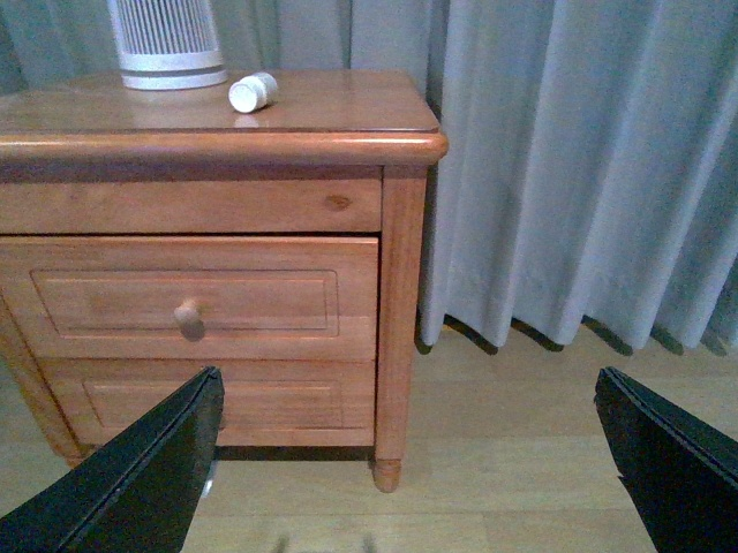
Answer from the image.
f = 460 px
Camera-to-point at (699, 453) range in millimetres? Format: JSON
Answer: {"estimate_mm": 73}
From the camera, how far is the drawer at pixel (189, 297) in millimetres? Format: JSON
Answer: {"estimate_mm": 457}
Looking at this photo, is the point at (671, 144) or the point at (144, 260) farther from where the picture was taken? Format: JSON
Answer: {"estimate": "point at (671, 144)"}
